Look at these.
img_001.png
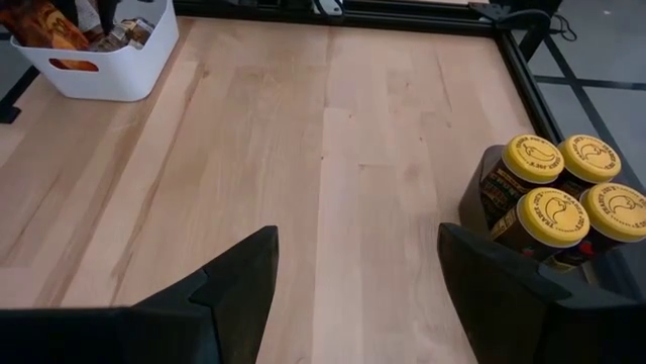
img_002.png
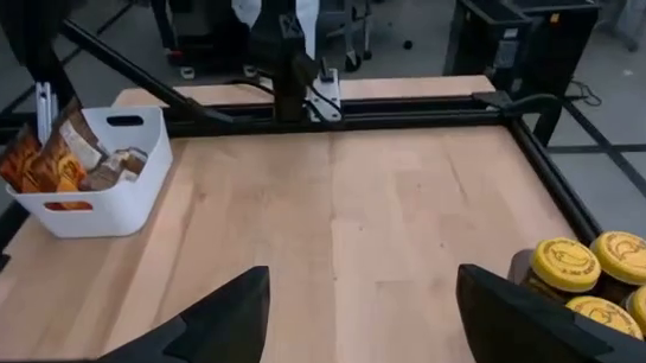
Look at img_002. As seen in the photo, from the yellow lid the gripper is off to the left.
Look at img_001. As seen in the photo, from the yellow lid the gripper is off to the left.
